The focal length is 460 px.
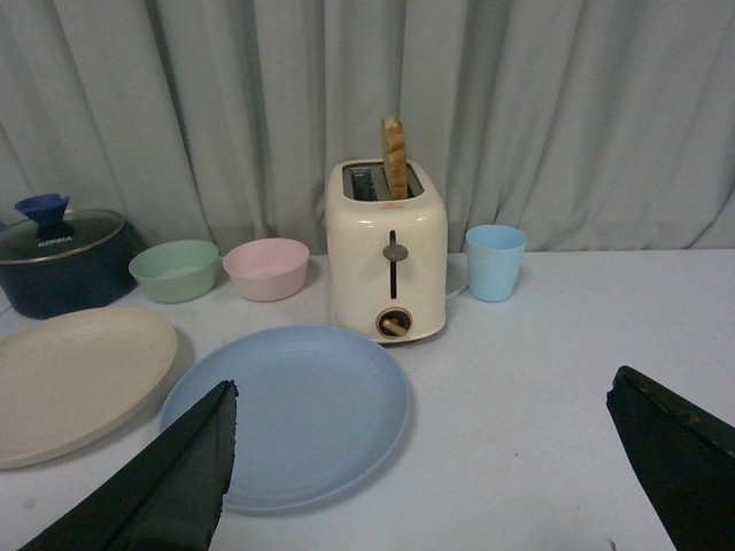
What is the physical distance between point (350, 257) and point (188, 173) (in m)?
0.324

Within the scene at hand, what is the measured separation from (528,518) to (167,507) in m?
0.347

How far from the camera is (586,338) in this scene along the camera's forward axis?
1.754 ft

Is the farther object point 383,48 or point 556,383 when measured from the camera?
point 383,48

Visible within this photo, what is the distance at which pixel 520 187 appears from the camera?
0.643m

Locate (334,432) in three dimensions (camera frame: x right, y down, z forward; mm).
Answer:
(-30, 137, 415)

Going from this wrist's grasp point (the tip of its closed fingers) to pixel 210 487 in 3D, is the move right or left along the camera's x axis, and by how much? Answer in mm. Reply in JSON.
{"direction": "left", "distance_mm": 37}

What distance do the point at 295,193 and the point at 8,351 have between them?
1.278 feet

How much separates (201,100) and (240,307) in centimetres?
27.5

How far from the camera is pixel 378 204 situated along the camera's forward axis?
473mm

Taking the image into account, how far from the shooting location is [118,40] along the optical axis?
1.753 feet

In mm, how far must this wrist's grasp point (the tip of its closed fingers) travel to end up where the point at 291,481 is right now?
316

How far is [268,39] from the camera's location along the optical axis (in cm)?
53.4

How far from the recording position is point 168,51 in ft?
1.857

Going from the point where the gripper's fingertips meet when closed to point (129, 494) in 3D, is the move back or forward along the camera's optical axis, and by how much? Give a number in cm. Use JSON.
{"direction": "back", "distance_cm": 3.3}

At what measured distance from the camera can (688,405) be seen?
8.3 centimetres

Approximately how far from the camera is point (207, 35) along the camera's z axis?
533 mm

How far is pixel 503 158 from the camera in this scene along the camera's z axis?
621 mm

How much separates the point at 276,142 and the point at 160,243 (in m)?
0.256

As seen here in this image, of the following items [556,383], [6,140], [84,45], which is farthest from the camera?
[6,140]

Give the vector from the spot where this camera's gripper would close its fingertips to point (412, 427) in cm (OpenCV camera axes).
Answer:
(3.4, 11.3, 32.3)

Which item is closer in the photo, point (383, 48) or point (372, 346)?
point (372, 346)

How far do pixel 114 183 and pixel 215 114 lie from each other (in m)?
0.187

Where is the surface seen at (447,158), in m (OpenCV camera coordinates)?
(0.105, -0.163, 0.608)

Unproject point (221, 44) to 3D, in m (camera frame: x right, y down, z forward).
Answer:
(-0.173, -0.279, 0.533)

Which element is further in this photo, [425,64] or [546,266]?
[546,266]

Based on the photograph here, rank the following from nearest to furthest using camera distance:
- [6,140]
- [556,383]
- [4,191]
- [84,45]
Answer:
[556,383] < [84,45] < [6,140] < [4,191]
